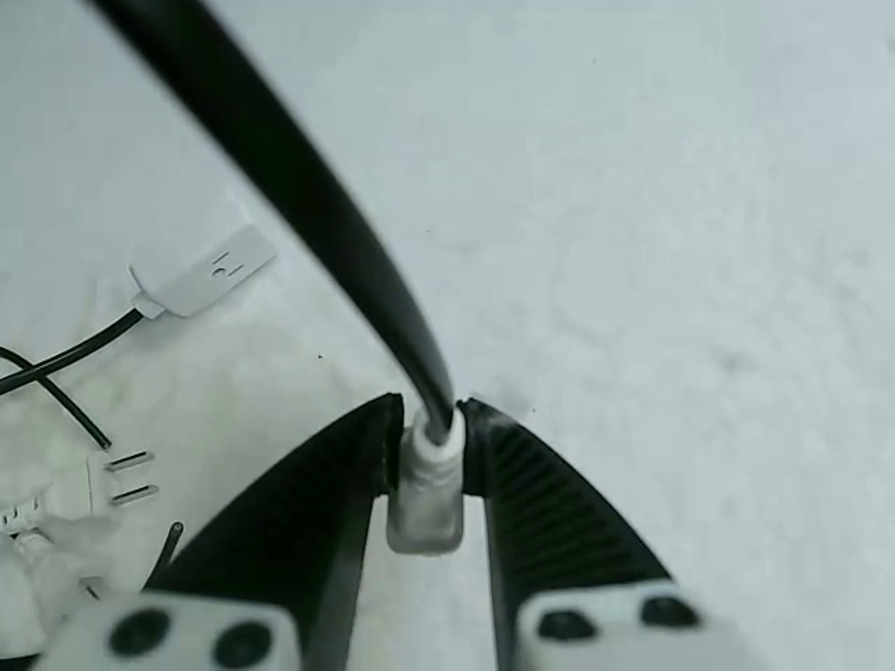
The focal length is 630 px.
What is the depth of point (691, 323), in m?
0.214
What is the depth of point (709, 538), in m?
0.185
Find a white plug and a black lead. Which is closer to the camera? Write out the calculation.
White plug: at (424, 503), depth ≈ 12.7 cm
Black lead: at (280, 168), depth ≈ 6.0 cm
Compare the depths: 6.0 < 12.7
Answer: black lead
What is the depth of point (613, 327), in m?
0.219
